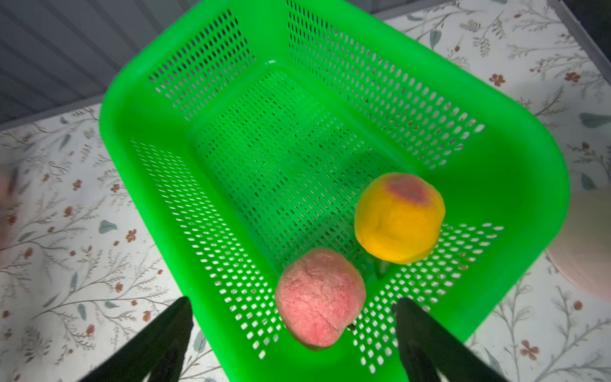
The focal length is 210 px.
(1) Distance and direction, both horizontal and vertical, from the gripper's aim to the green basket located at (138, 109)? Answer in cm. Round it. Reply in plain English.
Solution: Slide 18 cm left and 5 cm up.
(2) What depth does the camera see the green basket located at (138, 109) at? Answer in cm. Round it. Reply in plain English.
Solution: That's 25 cm.
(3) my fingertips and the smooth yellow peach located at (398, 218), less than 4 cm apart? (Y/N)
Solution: N
